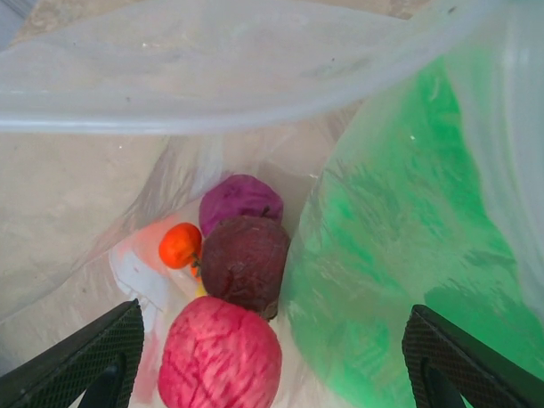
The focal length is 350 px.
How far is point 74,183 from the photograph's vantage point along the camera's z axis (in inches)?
16.39

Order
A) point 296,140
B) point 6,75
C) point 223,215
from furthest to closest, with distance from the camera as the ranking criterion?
point 6,75, point 296,140, point 223,215

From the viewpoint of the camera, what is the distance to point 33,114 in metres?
0.45

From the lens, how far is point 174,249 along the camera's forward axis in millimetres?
309

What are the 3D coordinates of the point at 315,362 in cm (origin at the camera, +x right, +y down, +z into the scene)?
(3.0, 10.7, 23.7)

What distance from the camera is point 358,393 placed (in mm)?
228

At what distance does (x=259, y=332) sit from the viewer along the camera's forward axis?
0.620ft

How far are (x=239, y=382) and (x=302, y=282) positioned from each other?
0.09 m

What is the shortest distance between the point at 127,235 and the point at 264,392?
266mm

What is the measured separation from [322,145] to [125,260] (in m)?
0.24

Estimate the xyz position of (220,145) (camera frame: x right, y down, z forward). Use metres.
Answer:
(-0.057, -0.064, 0.385)

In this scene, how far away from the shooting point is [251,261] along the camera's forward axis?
25.8 cm

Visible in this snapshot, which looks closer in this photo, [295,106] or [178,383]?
[178,383]

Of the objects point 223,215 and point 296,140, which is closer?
point 223,215

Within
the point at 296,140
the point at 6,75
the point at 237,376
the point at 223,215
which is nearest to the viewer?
the point at 237,376

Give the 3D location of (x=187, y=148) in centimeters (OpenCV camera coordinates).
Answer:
(-9.5, -6.3, 39.3)

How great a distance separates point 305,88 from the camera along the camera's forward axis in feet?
1.24

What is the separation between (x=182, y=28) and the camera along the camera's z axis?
0.43 metres

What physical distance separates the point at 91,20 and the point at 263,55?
254 millimetres

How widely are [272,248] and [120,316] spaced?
7.24 inches

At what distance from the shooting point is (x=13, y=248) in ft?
1.37

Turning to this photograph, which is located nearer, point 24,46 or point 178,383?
point 178,383

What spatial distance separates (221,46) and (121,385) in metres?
0.40
